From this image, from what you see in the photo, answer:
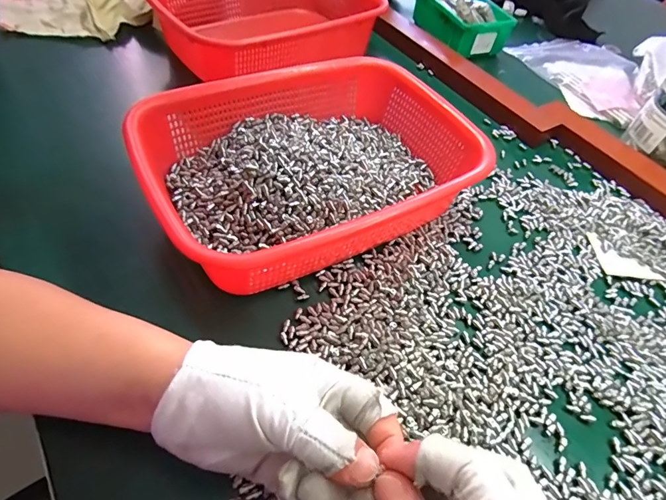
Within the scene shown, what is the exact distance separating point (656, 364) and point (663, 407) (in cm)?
3.6

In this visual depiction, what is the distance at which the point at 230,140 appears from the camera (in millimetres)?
385

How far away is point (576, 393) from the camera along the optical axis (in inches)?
11.61

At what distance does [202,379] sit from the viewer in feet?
0.624

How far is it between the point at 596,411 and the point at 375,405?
19.4cm

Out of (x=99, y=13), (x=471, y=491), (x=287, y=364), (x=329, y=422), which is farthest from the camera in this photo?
(x=99, y=13)

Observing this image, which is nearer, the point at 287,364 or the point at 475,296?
the point at 287,364

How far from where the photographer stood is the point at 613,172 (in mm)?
463

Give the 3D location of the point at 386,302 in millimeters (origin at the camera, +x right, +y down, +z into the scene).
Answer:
(43, 42, 322)

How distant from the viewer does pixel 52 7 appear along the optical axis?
0.554m

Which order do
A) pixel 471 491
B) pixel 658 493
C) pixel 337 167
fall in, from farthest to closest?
pixel 337 167, pixel 658 493, pixel 471 491

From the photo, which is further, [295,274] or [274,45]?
[274,45]

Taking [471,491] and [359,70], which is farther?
[359,70]

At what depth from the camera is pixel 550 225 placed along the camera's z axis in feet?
1.322

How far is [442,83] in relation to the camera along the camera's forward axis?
22.46 inches

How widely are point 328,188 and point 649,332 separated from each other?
29.7 cm

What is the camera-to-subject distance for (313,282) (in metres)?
0.337

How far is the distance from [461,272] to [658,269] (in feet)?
0.637

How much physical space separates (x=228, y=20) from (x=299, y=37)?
0.210m

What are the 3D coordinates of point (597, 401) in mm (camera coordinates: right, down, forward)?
(197, 112, 296)

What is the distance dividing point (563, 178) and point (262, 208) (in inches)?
13.89

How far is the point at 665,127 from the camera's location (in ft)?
1.452

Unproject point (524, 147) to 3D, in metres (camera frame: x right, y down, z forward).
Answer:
(0.234, -0.125, 0.486)
